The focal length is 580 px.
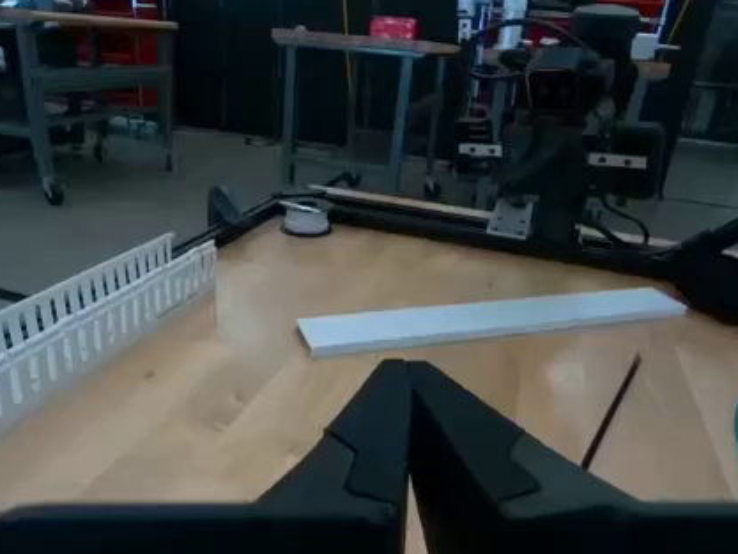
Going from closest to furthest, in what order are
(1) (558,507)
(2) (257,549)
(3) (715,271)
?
(2) (257,549), (1) (558,507), (3) (715,271)

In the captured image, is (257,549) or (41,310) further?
(41,310)

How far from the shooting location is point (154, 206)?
3.13 metres

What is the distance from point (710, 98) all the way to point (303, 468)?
18.974ft

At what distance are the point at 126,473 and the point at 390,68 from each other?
3766 millimetres

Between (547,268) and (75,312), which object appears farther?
(547,268)

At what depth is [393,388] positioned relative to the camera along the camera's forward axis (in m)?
0.09

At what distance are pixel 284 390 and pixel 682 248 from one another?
0.50 m

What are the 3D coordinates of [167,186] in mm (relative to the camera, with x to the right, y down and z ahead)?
(-1235, -550, 3491)

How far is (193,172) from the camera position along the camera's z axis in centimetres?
385.2

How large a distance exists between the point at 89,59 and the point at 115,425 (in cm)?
423.9

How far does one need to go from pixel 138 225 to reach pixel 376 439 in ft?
9.76

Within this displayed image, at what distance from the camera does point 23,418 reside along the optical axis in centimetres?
34.5

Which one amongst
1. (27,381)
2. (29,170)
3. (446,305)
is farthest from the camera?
(29,170)

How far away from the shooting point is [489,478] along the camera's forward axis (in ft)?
0.21

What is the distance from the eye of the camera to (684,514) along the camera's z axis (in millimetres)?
36

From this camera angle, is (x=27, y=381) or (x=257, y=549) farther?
(x=27, y=381)

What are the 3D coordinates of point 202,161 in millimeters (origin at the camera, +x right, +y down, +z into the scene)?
(-1200, -827, 4122)

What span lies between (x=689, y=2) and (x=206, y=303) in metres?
4.32

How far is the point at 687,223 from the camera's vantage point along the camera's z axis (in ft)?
10.48

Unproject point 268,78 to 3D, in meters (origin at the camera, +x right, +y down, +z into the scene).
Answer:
(-0.789, -1.544, 4.480)

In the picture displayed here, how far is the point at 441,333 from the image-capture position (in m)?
0.48

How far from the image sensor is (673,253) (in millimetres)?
665
